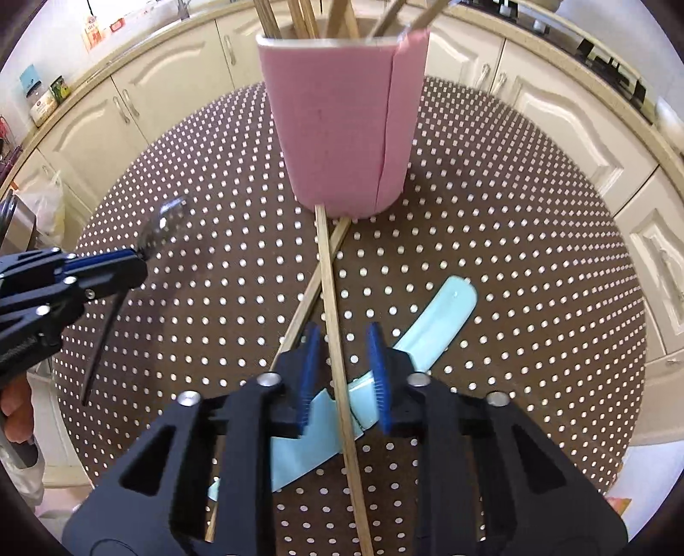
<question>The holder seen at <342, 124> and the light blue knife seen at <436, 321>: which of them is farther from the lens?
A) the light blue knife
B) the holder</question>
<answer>A)</answer>
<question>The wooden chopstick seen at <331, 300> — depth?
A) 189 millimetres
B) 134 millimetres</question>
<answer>B)</answer>
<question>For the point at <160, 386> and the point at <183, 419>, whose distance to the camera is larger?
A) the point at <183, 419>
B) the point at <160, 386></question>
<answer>B)</answer>
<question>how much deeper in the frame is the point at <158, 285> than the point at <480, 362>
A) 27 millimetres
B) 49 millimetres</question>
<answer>A)</answer>
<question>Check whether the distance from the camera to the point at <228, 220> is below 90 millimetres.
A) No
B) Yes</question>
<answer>A)</answer>
